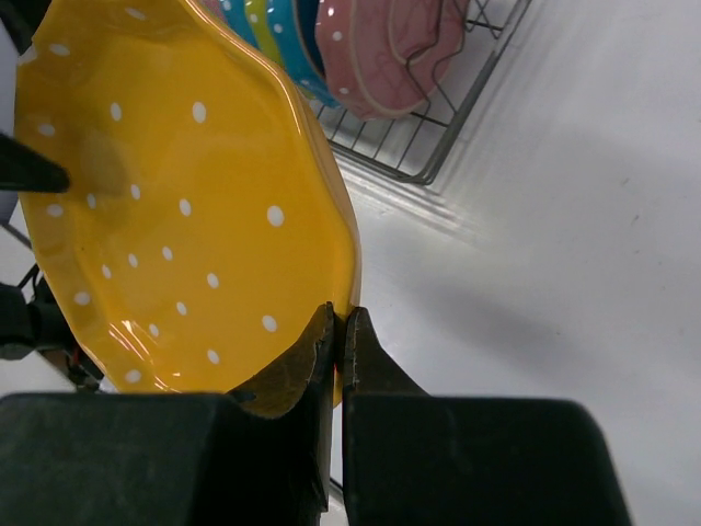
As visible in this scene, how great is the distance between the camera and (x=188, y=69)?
0.514 feet

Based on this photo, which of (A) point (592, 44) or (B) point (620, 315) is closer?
(B) point (620, 315)

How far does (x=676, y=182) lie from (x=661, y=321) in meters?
0.12

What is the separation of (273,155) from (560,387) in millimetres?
358

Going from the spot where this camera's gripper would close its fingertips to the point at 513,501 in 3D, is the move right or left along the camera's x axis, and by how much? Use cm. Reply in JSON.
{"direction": "right", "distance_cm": 1.6}

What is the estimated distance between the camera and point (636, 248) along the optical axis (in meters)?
0.38

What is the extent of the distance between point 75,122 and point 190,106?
71 mm

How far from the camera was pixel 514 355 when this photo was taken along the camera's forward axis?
0.41m

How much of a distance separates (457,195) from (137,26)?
34.4 centimetres

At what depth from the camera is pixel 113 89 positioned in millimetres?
176

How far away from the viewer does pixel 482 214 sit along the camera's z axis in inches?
17.13

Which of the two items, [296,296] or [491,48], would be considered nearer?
[296,296]

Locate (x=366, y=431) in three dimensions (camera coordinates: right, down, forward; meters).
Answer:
(0.001, 0.013, 0.032)

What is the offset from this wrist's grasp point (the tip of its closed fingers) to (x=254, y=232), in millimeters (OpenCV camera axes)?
(-35, -29, 16)

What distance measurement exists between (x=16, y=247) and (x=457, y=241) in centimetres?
71.2

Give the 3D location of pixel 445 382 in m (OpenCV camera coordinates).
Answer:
(0.086, 0.122, 0.431)

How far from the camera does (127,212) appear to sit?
0.662 feet

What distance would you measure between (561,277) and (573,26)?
249mm

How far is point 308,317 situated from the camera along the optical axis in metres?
0.16

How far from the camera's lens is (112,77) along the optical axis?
6.82 inches

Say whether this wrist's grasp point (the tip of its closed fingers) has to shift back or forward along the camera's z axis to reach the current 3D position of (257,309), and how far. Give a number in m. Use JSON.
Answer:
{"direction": "forward", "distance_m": 0.027}

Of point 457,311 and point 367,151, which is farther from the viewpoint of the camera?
point 367,151

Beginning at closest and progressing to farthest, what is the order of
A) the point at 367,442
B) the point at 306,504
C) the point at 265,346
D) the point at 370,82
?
the point at 367,442 < the point at 306,504 < the point at 265,346 < the point at 370,82

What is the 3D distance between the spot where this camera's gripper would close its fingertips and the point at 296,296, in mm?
23

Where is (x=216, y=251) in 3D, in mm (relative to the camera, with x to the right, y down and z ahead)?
(-60, -4, 180)

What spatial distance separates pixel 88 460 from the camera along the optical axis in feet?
0.10

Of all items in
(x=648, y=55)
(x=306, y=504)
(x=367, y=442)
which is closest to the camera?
(x=367, y=442)
